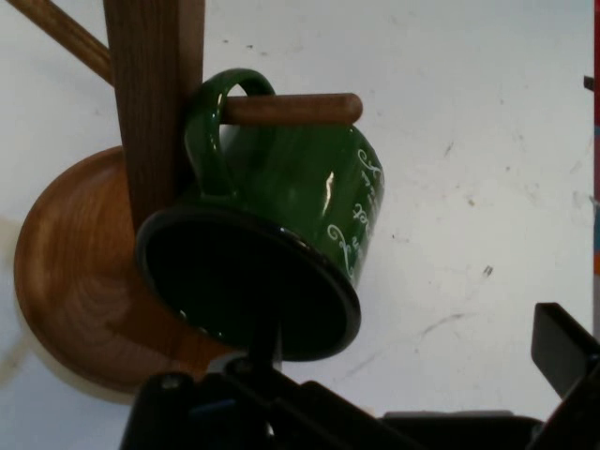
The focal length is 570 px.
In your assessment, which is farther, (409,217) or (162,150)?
(409,217)

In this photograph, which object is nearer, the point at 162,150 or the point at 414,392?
the point at 162,150

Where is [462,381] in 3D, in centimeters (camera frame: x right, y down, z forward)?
(9.0, 8.7, 31.6)

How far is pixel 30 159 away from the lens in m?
0.343

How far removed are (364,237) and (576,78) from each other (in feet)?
1.136

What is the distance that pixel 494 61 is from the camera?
1.526ft

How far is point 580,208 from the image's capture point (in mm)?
398

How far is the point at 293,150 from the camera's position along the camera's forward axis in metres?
0.210

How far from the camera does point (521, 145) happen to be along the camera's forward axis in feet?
1.378

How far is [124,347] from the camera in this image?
29.2cm

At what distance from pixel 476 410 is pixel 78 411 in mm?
204

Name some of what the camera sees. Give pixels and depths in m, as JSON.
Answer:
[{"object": "peg", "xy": [300, 109], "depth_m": 0.182}]

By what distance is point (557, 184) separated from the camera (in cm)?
40.6

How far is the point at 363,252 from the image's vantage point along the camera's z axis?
221 millimetres

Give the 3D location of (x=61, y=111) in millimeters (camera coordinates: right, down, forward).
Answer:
(-153, -73, 365)

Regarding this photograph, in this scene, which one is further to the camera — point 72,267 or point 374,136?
point 374,136

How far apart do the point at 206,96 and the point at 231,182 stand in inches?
1.23

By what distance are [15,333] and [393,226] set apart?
8.77 inches
